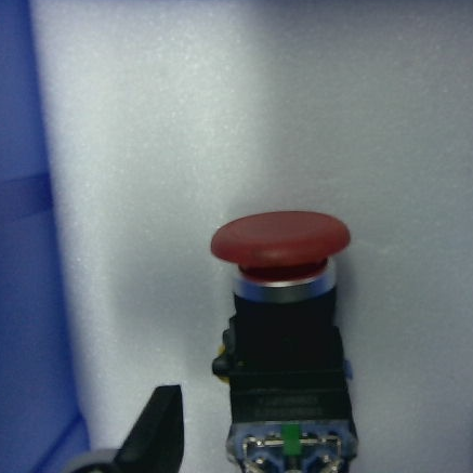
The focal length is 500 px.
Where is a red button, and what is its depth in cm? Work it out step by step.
Location: (263, 242)
Opposite edges: (211, 245), (346, 245)
Apparent size = 346 - 211 = 135 px
Actual size ≈ 3.6 cm
Depth = focal length · actual size / apparent size = 500 · 3.6 / 135 = 13.3 cm
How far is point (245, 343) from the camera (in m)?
0.139
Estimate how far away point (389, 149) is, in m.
0.156
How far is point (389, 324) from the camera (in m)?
0.166
